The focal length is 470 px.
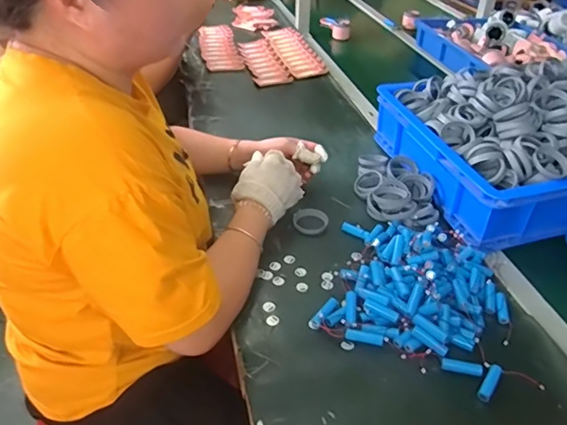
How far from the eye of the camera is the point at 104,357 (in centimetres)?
67.4

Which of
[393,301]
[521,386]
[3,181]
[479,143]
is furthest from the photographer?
[479,143]

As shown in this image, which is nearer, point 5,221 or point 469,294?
point 5,221

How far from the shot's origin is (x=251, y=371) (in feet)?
1.86

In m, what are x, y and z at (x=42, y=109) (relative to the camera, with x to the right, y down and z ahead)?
(-0.240, -0.103, 0.490)

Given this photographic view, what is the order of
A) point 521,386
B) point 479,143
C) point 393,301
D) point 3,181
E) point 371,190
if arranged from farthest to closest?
point 371,190
point 479,143
point 393,301
point 521,386
point 3,181

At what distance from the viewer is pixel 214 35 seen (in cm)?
154.8

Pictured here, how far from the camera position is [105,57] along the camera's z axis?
549mm

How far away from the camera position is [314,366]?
0.58m

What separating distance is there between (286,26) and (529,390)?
1.38m

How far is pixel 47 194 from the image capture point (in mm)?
490

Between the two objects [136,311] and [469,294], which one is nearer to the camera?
[136,311]

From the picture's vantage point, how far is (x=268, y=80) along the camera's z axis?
1315mm

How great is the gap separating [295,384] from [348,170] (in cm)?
48.5

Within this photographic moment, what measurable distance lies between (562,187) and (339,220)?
0.36 meters

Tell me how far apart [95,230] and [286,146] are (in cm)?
42.3

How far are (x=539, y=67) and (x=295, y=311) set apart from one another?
2.136 ft

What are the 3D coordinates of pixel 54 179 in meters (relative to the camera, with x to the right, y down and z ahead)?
(-0.225, -0.033, 0.483)

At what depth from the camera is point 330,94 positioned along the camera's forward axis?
123.1 centimetres

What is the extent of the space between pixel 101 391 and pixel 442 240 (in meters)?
0.55

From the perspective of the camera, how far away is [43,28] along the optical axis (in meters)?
0.52

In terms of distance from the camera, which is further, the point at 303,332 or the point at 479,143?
the point at 479,143

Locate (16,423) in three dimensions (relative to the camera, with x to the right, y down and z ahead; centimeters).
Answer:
(-72.6, 57.5, 132.9)
